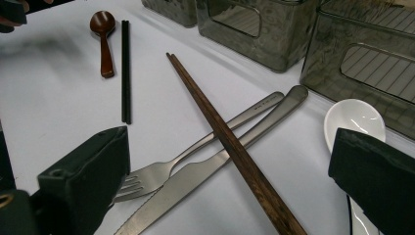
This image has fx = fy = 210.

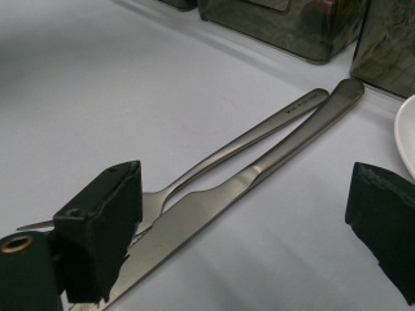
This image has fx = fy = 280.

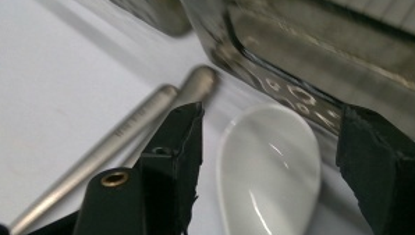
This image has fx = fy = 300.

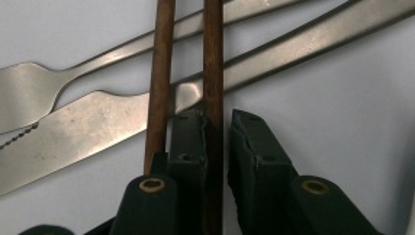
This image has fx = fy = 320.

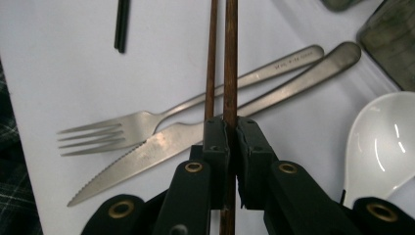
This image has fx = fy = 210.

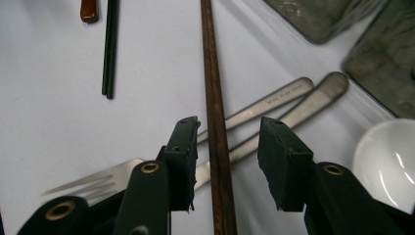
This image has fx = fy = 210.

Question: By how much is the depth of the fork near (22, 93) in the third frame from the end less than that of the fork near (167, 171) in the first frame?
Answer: 62 millimetres

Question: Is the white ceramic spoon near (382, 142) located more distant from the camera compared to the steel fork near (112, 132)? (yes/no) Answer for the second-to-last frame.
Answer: No

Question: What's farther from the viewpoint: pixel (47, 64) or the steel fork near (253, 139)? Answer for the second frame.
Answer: Pixel (47, 64)

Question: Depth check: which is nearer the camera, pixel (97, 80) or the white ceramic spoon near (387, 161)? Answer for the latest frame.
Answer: The white ceramic spoon near (387, 161)

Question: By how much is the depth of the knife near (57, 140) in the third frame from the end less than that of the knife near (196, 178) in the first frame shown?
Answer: 55 millimetres

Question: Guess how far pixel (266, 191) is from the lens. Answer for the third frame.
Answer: 124 millimetres

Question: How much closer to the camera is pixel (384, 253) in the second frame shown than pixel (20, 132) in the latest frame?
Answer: 97 millimetres

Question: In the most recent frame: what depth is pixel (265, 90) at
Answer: 159 millimetres

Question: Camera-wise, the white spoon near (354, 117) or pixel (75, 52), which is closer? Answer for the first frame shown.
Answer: The white spoon near (354, 117)

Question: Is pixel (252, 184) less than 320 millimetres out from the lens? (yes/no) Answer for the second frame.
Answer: Yes

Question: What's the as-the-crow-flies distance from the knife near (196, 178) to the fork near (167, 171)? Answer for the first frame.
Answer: 25 millimetres

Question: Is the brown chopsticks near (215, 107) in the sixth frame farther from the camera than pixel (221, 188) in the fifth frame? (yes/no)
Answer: Yes

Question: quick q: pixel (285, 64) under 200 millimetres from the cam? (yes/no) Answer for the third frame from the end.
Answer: Yes

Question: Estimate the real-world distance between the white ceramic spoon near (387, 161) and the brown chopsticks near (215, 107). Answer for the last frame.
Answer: 108 millimetres

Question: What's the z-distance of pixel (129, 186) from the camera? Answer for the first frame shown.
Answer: 165 millimetres

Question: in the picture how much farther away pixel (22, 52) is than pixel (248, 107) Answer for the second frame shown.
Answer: 102 millimetres

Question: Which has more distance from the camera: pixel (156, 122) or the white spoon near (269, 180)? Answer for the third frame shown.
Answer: Pixel (156, 122)

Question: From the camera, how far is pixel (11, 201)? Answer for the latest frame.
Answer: 152 millimetres

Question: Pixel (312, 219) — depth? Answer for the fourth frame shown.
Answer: 59 millimetres

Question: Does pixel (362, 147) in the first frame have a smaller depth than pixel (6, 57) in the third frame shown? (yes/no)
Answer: Yes

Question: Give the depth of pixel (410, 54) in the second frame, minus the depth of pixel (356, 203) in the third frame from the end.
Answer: 46 millimetres

